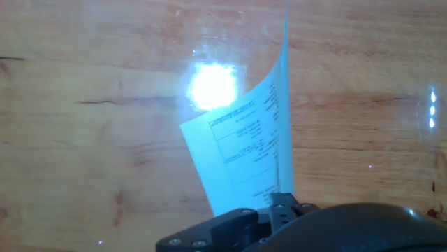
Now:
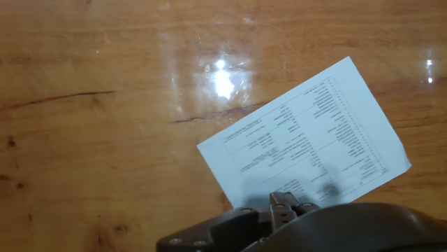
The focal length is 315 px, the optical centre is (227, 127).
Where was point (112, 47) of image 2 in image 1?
[32, 12]
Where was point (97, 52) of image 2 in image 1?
[16, 14]
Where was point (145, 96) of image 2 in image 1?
[56, 69]
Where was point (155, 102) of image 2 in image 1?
[66, 77]
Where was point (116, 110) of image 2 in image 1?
[23, 79]
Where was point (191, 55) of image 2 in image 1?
[114, 31]
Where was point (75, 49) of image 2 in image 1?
out of view
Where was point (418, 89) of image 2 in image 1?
[364, 107]
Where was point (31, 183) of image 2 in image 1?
out of view
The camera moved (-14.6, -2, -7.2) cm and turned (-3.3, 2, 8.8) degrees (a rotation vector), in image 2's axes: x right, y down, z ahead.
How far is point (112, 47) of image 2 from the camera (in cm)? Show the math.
Same point in image 1: (32, 12)
Lens distortion: small
With the camera's turn undone = (32, 12) rotated by (3.3, -2, -8.8) degrees = (-5, 22)
Shift in x = -5 - 112 = -117 px
Pixels from centre = -5 - 227 = -232 px
Depth = (focal length * move right - pixels from centre * move ahead) / shift = (315 * (-14.6) - (-232) * (-7.2)) / (-117) = (-4599 - 1670.4) / (-117) = -6269.4 / (-117) = 53.6 cm
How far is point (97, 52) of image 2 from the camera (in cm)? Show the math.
Same point in image 1: (16, 14)
Lens distortion: small
With the camera's turn undone = (16, 14) rotated by (3.3, -2, -8.8) degrees = (-22, 26)
Shift in x = -22 - 97 = -119 px
Pixels from centre = -22 - 227 = -249 px
Depth = (focal length * move right - pixels from centre * move ahead) / shift = (315 * (-14.6) - (-249) * (-7.2)) / (-119) = (-4599 - 1792.8) / (-119) = -6391.8 / (-119) = 53.7 cm
